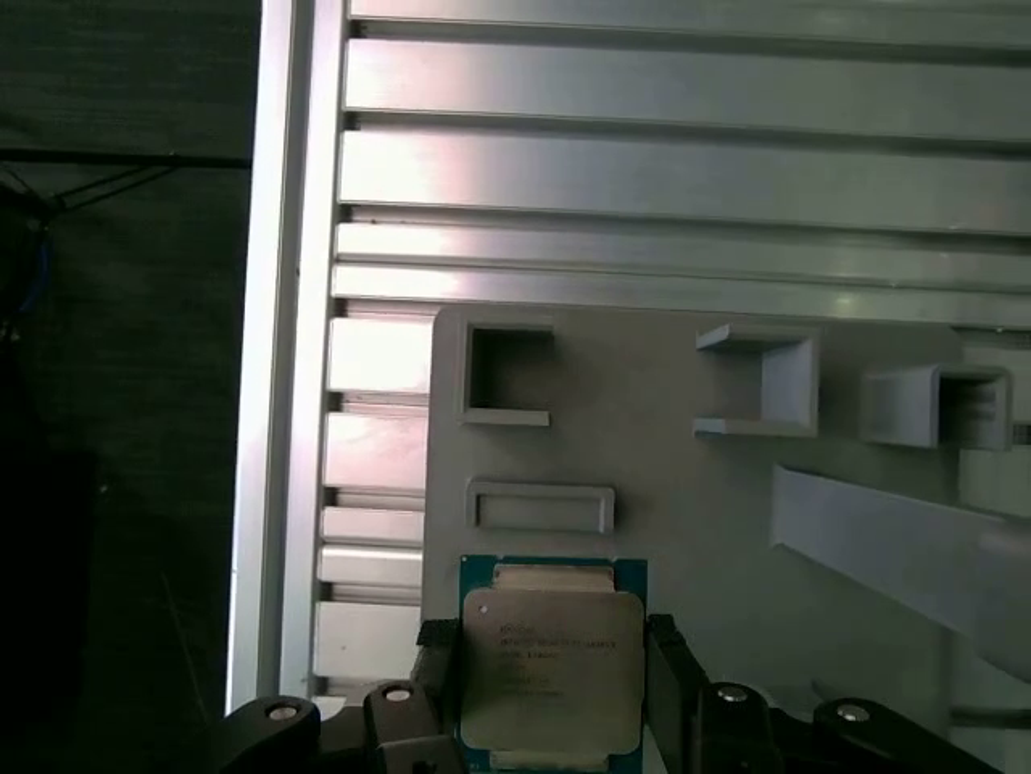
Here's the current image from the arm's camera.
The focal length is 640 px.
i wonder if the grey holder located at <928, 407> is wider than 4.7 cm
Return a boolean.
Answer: False
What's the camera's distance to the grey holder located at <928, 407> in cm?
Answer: 22.1 cm or so.
